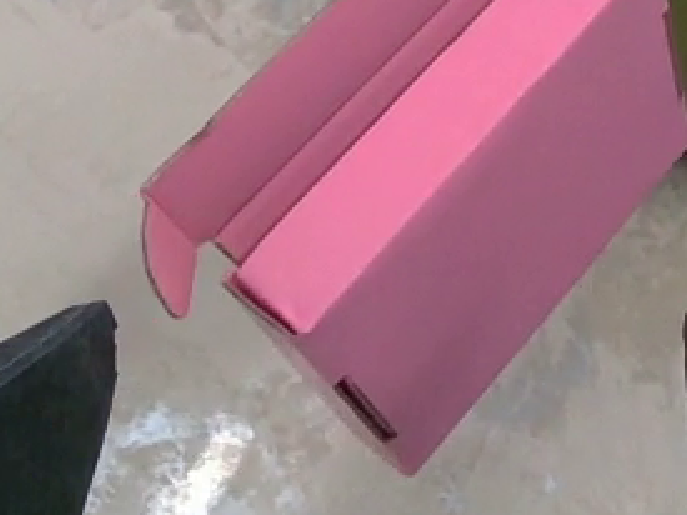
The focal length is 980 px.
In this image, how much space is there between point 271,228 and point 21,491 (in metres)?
0.11

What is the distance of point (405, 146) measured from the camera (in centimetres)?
21.6

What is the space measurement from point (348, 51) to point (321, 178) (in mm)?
31

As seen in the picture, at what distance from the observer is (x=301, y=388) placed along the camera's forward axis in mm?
465

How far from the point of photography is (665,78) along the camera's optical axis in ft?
0.83

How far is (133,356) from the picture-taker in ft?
1.50

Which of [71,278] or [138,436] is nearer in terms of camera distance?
[138,436]

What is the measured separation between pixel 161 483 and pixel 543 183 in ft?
0.82

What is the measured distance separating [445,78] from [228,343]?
27.2cm

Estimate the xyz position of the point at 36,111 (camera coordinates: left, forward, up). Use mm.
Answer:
(161, 527, 78)

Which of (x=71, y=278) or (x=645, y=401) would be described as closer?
(x=71, y=278)

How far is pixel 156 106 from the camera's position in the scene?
54.9 centimetres

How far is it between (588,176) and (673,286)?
1.120 feet

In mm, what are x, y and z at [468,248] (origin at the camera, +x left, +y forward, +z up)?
(-29, 227, 2)

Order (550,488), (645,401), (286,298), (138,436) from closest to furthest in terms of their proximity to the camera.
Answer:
(286,298) → (138,436) → (550,488) → (645,401)

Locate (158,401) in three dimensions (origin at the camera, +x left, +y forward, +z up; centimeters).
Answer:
(8.0, 44.5, -6.2)

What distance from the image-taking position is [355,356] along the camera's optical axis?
21.7 centimetres

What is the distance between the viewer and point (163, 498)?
420 millimetres

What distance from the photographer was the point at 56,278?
0.47 meters

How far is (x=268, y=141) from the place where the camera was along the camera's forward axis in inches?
8.77

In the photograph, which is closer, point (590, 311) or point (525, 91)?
point (525, 91)

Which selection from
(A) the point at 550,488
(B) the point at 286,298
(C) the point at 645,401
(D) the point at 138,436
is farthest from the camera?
(C) the point at 645,401

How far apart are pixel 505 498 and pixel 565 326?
0.11m
